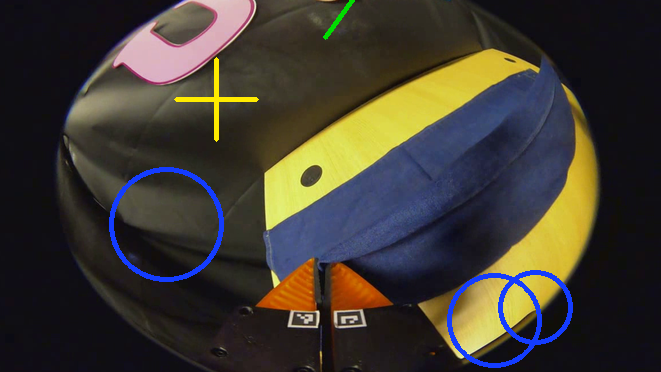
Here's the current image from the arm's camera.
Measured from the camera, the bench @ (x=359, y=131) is 39 cm away.
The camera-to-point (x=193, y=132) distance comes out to 30 cm.
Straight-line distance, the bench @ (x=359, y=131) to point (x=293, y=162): 18 cm.
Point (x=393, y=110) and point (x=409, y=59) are 18 cm apart.
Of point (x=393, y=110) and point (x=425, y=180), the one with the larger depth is point (x=393, y=110).
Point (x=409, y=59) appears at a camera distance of 32 cm.
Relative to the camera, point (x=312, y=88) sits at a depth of 33 cm.
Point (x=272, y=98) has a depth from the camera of 32 cm.
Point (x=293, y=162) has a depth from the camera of 45 cm.
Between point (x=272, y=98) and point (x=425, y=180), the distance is 33 cm.
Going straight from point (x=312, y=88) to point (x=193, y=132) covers 28 cm.
